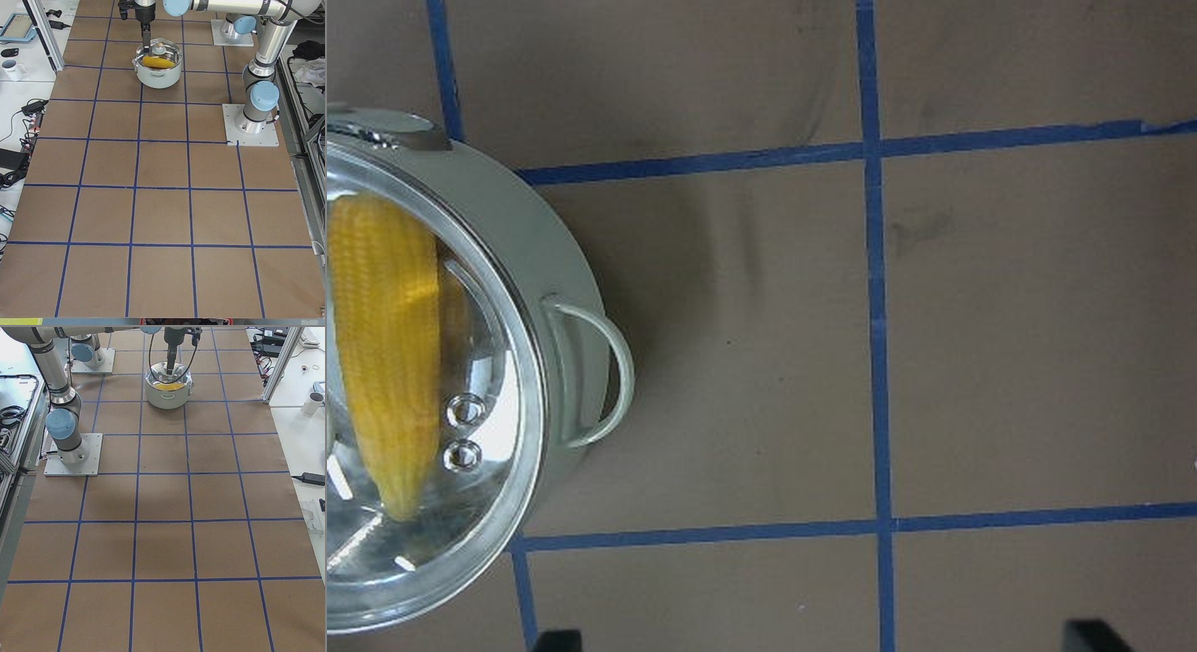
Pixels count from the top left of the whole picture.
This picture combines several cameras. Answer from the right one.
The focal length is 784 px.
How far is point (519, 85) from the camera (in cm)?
45.3
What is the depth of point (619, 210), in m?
0.468
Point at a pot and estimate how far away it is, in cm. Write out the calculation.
Position in the image: (545, 264)
Edges: (422, 117), (422, 613)
Size in the image = 613 - 117 = 496 px
Real size ≈ 24.9 cm
Depth = focal length × real size / size in the image = 784 × 24.9 / 496 = 39.4 cm
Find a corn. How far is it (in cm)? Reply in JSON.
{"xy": [390, 351], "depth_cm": 39.7}
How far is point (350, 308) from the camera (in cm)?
39.2
